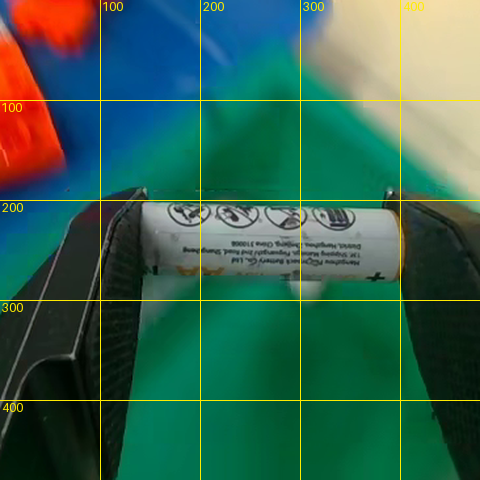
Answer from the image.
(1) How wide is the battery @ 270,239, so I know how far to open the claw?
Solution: 1.2 centimetres
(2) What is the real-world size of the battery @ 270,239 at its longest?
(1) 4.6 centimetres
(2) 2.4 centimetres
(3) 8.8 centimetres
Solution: (1)
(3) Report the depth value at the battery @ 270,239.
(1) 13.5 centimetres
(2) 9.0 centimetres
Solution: (2)
